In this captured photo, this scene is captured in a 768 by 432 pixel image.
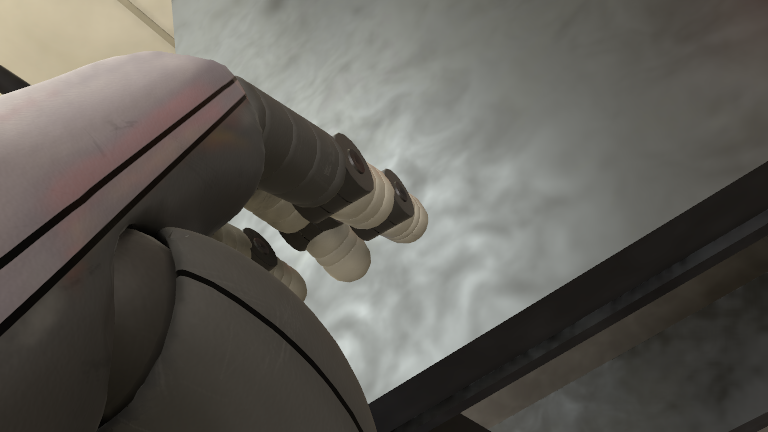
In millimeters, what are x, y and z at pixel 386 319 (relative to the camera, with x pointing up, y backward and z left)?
(-89, -629, -2)

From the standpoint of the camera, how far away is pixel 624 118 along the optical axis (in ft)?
1.925

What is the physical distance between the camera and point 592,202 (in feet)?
1.856

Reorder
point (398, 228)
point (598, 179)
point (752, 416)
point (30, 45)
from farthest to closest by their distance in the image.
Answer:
point (30, 45) > point (752, 416) > point (598, 179) > point (398, 228)

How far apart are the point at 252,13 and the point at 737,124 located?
28.91 inches

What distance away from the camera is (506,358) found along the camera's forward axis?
0.599 metres

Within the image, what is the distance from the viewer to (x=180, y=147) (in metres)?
0.094

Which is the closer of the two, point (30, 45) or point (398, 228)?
point (398, 228)

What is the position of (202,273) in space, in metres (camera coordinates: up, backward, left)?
(-0.006, -0.078, 0.020)

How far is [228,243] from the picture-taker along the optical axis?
0.622 feet

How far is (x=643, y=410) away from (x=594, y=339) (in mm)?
393

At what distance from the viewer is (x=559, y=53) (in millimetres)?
664

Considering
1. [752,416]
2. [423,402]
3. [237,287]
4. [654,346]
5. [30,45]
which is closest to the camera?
[237,287]

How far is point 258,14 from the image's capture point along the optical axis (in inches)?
41.30

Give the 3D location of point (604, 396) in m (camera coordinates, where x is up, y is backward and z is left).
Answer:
(-0.270, -1.087, -0.330)

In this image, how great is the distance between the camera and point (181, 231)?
0.083 meters

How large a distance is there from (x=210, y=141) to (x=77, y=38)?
258.6 centimetres

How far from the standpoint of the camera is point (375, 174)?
0.581ft

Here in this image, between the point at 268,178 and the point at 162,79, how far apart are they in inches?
1.74

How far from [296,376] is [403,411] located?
558 mm

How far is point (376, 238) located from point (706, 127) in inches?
11.76

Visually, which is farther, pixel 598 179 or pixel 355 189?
pixel 598 179

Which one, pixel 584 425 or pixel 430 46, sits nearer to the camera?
pixel 430 46
